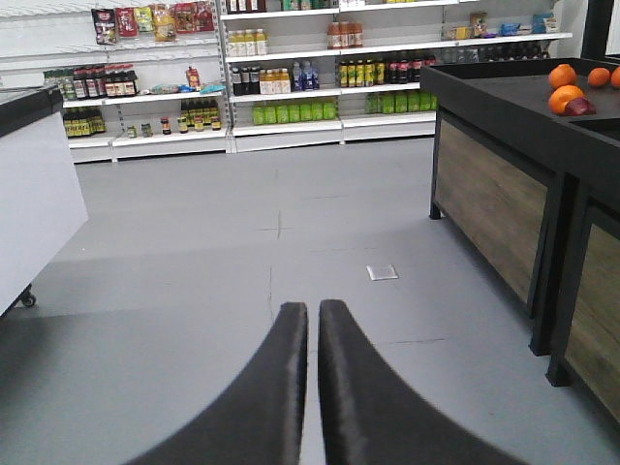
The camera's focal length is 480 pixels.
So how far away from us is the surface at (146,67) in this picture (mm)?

3955

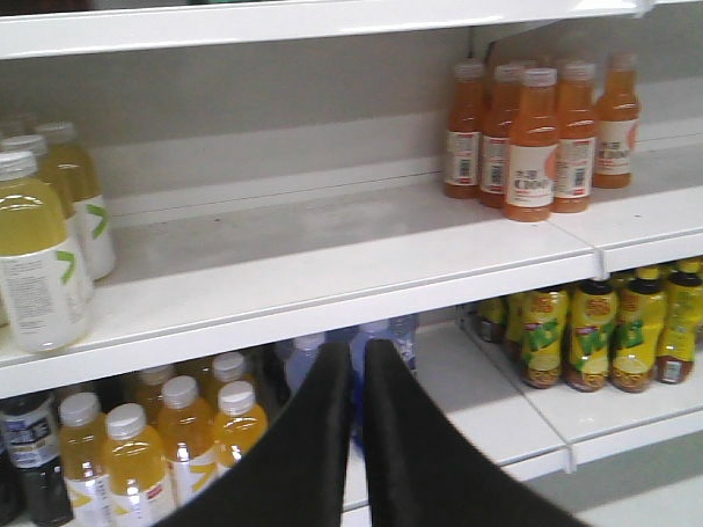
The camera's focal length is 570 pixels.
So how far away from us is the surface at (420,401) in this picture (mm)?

93

